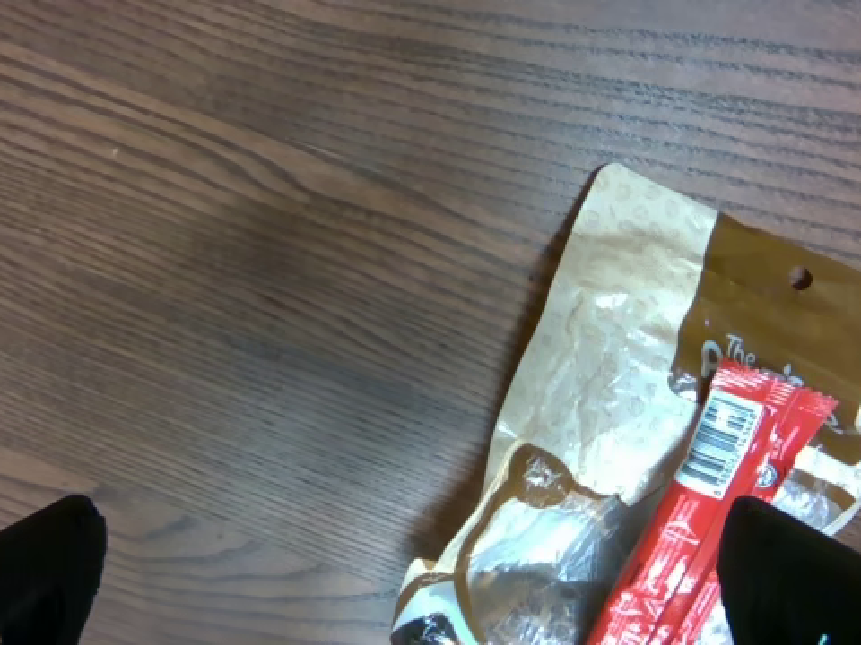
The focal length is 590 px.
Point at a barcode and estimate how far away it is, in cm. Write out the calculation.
Location: (729, 421)
Edges: (699, 492), (738, 398)
Apparent size = sqrt((738 - 699)^2 + (492 - 398)^2) = 102 px
Physical size: about 3.2 cm
Distance from the camera = focal length * physical size / apparent size = 590 * 3.2 / 102 = 18.5 cm
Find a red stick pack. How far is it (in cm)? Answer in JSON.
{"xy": [765, 414], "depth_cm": 17.5}
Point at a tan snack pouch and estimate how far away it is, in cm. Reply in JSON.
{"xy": [684, 289], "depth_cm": 19.4}
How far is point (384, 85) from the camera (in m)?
0.195
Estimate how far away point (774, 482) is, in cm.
17.9
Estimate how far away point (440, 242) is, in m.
0.208
